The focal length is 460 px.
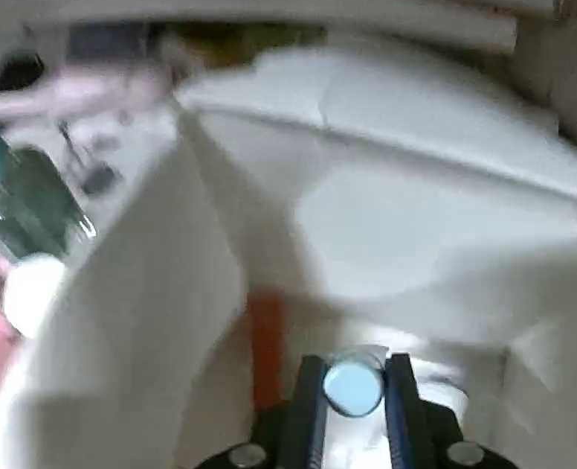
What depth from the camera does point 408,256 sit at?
0.506 ft

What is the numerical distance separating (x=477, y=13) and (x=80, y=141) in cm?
26.7

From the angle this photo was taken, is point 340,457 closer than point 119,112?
Yes

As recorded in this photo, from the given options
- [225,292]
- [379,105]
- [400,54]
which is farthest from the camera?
[400,54]

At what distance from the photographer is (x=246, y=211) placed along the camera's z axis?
16.0 cm

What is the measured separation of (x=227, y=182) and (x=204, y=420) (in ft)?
0.418

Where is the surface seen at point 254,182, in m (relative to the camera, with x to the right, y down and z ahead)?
(-0.011, -0.016, 0.145)

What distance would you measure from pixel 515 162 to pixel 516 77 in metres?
0.143

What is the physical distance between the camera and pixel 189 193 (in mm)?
143

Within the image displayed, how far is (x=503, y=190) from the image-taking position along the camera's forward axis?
4.24 inches

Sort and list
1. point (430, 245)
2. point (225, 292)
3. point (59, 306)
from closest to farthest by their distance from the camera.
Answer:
point (59, 306) → point (430, 245) → point (225, 292)

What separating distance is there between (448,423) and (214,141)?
0.098 m

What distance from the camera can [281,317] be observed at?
226 mm

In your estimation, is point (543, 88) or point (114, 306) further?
point (543, 88)

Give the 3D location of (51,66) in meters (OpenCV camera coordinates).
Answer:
(-0.181, -0.124, 0.292)

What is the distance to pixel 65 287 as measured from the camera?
0.104m

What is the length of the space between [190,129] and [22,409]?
8.9 centimetres

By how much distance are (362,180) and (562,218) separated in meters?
0.057

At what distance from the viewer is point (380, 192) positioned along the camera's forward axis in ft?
0.425

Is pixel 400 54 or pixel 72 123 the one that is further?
pixel 72 123

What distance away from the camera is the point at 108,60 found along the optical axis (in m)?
0.292

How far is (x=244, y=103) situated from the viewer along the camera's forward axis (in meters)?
0.124

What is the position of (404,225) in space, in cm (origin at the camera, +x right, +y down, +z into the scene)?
(3.6, -0.3, 13.9)
